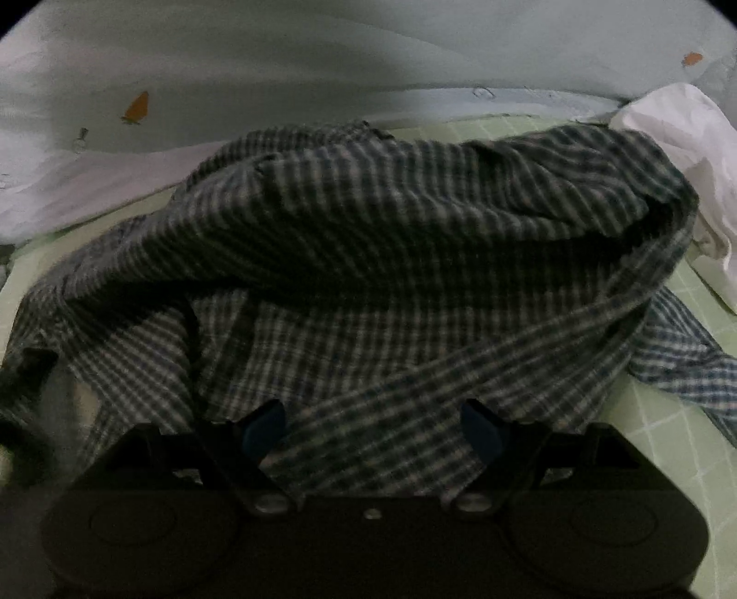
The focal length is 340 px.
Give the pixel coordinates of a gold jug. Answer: This photo doesn't show any gold jug.
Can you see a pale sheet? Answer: Yes
